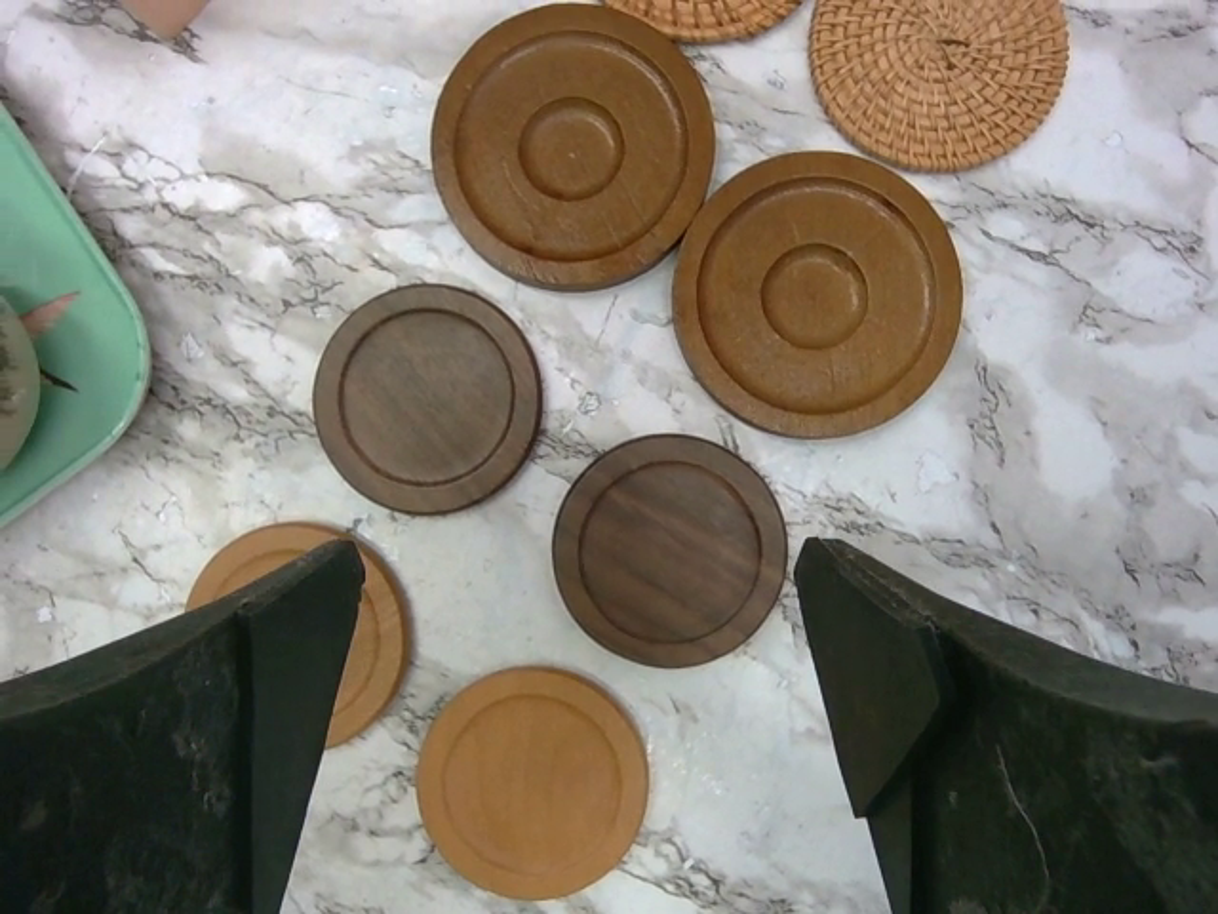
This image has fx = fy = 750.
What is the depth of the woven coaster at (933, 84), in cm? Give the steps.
True size ≈ 9.5 cm
Edge pixels: (817, 85), (1060, 85)
Size in the image = 1060 - 817 = 243 px
Distance = focal length * true size / size in the image = 750 * 9.5 / 243 = 29.3 cm
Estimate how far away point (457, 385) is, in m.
0.291
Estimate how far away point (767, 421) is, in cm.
28.5
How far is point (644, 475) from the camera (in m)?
0.289
